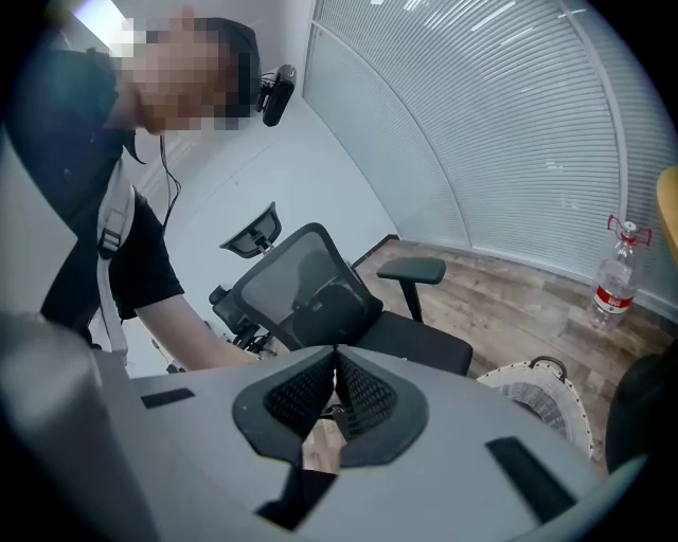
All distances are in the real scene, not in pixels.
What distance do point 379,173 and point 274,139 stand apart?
1482mm

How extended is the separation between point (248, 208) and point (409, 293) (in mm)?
2197

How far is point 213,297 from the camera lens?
6.426 ft

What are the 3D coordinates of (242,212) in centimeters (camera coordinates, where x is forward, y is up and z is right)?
(190.0, 75.8, -130.7)

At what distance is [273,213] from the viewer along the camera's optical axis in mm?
786

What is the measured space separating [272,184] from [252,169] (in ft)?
1.172

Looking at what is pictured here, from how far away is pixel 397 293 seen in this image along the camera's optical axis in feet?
4.847

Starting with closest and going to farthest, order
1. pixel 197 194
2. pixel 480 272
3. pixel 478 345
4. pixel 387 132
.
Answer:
1. pixel 478 345
2. pixel 480 272
3. pixel 387 132
4. pixel 197 194

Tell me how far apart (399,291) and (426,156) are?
119.8cm

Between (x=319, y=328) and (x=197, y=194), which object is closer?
(x=319, y=328)

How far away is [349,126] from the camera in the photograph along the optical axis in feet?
4.679

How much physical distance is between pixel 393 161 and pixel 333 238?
1.259 meters

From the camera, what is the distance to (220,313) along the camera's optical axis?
1.944 metres

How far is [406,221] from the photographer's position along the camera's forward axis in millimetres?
1891

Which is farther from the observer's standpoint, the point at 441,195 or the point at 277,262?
the point at 441,195

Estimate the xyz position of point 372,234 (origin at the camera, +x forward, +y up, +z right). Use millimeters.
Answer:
(2350, 512, 500)

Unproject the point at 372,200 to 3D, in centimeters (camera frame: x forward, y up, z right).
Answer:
(219.1, 98.4, 48.1)

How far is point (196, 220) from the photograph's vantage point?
1.770 m

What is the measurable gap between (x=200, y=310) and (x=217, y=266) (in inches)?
33.91

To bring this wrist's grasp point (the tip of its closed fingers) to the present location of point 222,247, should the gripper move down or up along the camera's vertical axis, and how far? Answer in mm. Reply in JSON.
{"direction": "up", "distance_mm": 154}

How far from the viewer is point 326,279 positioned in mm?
727

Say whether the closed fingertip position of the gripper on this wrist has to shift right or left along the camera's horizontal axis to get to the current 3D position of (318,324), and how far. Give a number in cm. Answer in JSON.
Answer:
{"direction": "left", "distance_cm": 8.7}

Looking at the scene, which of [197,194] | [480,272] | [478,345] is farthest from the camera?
[197,194]

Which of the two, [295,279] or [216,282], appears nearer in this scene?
[295,279]

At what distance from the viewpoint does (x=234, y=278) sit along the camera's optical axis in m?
2.087

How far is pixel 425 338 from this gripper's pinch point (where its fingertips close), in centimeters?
56.1

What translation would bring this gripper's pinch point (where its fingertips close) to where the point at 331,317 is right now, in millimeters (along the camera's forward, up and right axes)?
(602, -169, -30)
